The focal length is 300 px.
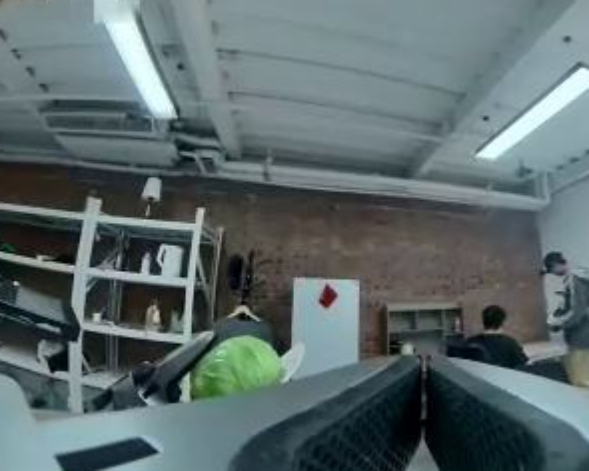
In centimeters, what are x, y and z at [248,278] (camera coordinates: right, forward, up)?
(-36.9, 253.9, -33.8)

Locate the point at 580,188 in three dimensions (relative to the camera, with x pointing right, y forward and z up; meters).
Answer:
(2.982, 2.192, 0.484)

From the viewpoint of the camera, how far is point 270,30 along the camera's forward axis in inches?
64.84

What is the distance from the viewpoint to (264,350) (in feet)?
1.10

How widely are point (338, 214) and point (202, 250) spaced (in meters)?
1.33

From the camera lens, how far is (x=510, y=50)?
1.21 metres

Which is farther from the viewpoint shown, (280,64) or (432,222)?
(432,222)

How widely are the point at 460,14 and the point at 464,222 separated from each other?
92.13 inches

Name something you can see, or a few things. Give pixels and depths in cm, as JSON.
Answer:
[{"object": "cabbage", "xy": [236, 366], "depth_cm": 30.3}]

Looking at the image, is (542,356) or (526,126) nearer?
(526,126)

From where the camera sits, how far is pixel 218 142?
275.1 centimetres

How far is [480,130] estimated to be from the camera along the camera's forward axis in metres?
2.13

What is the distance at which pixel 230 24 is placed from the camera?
5.424ft

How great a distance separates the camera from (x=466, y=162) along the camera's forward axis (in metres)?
2.72

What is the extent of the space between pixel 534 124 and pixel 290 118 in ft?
6.36

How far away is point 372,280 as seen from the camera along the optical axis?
2.90 meters

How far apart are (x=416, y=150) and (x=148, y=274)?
8.372 feet

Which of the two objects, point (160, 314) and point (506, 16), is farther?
point (160, 314)
